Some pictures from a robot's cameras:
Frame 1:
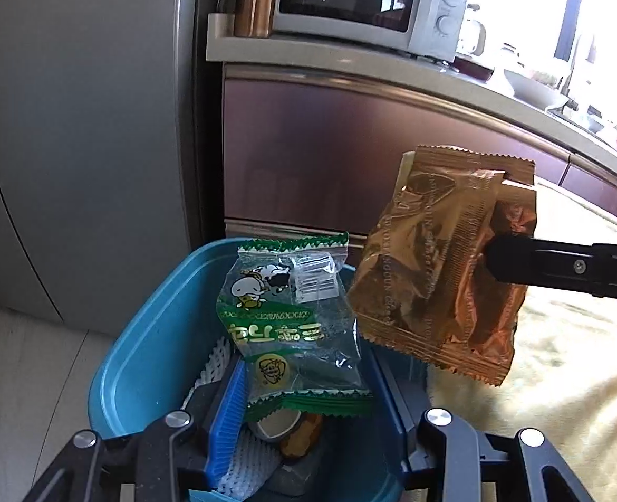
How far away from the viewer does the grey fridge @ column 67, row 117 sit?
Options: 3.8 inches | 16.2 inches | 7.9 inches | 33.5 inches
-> 16.2 inches
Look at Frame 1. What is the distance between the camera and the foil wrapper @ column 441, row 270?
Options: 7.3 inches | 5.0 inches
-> 5.0 inches
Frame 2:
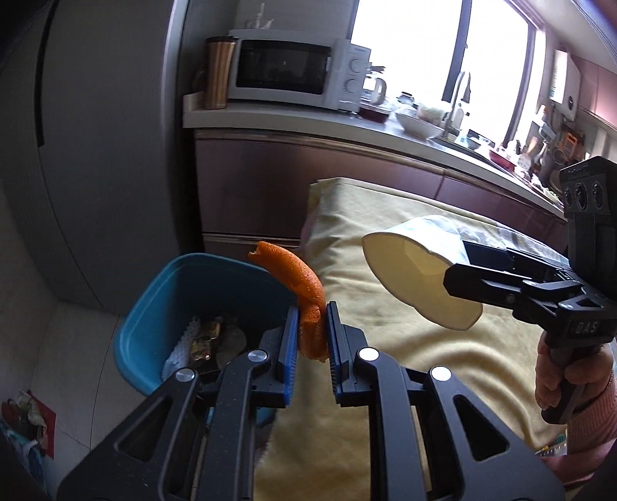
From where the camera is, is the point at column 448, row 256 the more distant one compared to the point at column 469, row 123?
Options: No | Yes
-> No
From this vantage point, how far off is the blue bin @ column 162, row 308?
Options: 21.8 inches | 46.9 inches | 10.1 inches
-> 10.1 inches
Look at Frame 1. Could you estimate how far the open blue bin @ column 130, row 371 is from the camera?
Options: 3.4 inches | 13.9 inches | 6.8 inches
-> 6.8 inches
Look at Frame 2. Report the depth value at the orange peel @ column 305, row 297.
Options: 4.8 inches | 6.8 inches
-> 4.8 inches
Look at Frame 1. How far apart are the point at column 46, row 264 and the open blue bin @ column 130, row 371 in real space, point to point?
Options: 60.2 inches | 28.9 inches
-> 28.9 inches
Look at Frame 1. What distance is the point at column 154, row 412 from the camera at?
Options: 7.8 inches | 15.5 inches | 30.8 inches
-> 7.8 inches
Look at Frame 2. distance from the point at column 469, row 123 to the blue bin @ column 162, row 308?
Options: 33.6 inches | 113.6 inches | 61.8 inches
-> 61.8 inches
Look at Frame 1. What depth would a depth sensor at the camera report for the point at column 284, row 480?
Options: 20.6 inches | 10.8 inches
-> 10.8 inches
